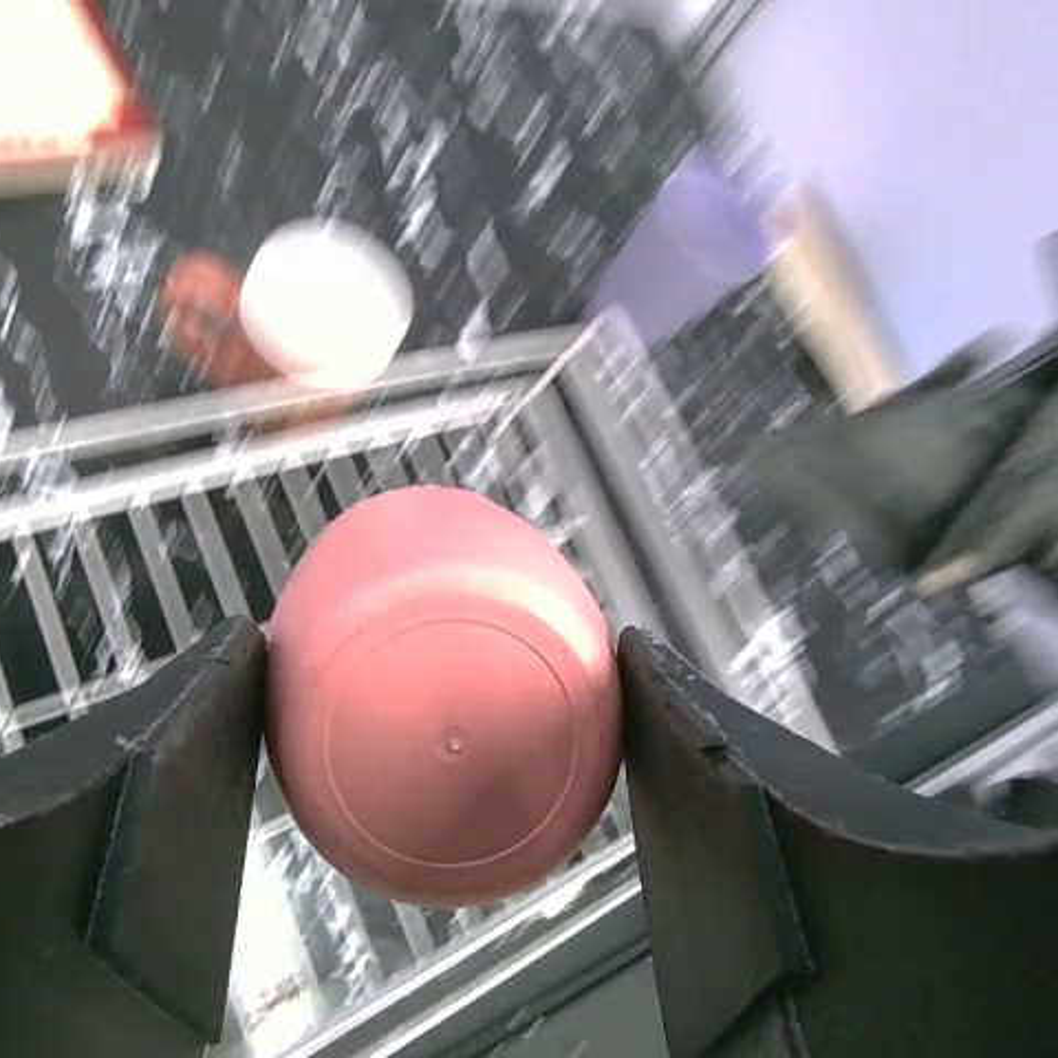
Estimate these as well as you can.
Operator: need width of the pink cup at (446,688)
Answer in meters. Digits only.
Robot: 0.051
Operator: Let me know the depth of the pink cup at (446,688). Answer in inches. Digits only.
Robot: 4.8
